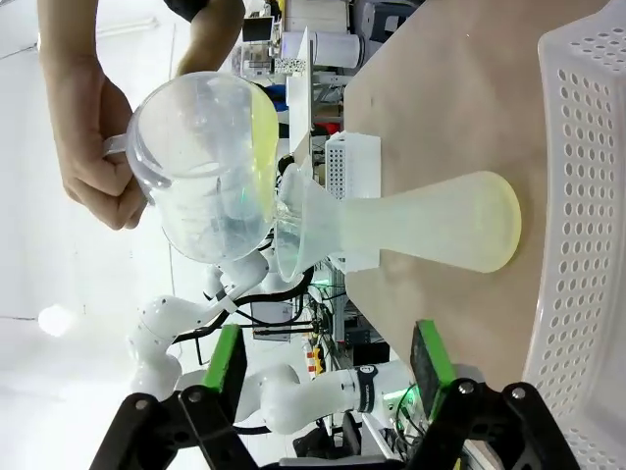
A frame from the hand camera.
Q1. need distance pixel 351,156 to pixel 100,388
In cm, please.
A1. ~449.5 centimeters

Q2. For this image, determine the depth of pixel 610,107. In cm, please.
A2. ~16.9 centimeters

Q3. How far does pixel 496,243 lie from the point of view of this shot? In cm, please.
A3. ~30.1 centimeters

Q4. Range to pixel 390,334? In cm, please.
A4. ~66.3 centimeters

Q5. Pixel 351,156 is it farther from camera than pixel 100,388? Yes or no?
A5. No

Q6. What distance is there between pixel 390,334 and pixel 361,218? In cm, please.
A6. ~43.6 centimeters

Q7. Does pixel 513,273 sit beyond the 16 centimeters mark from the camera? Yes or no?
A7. Yes

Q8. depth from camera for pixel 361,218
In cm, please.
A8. ~29.5 centimeters

